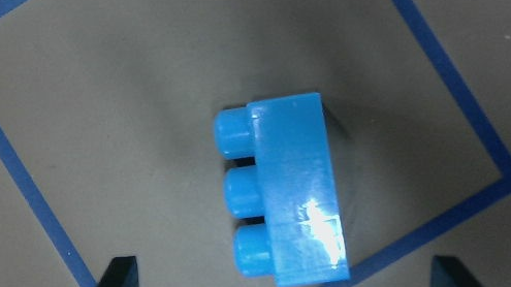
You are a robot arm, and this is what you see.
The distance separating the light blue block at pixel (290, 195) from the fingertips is 69 millimeters.
